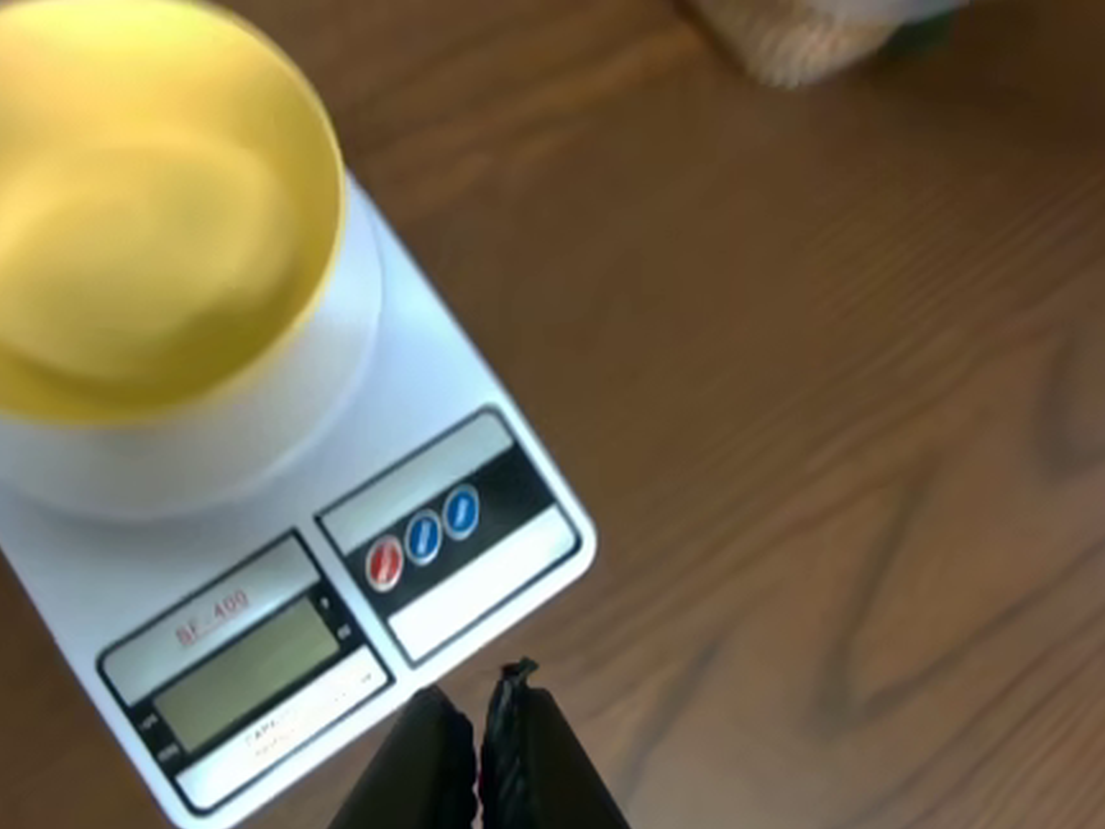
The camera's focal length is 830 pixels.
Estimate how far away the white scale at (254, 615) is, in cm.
24.6
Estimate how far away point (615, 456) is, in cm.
29.3
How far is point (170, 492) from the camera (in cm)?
23.6
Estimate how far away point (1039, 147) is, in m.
0.353
